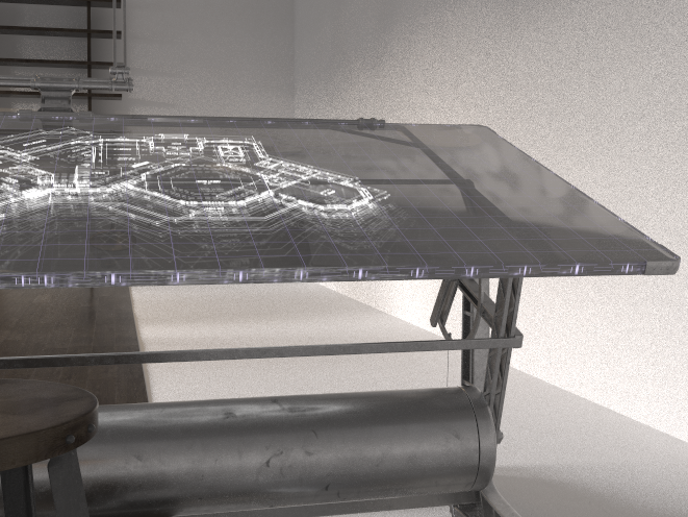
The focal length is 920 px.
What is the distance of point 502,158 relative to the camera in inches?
81.0

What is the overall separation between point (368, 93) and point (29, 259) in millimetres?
4946

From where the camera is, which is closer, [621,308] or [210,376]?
[621,308]

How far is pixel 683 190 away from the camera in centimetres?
275

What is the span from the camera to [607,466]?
8.28 ft

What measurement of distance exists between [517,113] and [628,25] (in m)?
0.88

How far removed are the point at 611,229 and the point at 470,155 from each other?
48 centimetres

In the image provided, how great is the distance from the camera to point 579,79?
335cm

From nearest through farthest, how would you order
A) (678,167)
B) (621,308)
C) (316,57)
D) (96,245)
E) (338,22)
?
1. (96,245)
2. (678,167)
3. (621,308)
4. (338,22)
5. (316,57)

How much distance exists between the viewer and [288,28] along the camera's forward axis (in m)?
8.62

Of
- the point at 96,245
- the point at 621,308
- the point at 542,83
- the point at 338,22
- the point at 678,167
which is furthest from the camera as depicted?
the point at 338,22

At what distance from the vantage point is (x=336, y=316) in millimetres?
5645

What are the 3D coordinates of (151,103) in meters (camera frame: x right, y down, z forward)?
(-1.75, -1.41, 8.36)

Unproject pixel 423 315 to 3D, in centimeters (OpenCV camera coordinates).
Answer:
(44, 31, 512)

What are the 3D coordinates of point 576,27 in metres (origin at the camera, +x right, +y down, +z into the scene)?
(0.86, -0.85, 3.37)

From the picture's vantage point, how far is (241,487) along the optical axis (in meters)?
1.60

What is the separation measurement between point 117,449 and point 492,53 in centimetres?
303

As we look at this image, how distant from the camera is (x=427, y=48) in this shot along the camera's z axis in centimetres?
497

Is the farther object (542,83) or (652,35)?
(542,83)

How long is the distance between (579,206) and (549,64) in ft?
6.43

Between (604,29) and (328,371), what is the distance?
174 centimetres

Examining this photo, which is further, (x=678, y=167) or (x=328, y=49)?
(x=328, y=49)

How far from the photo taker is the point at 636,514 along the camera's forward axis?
215cm
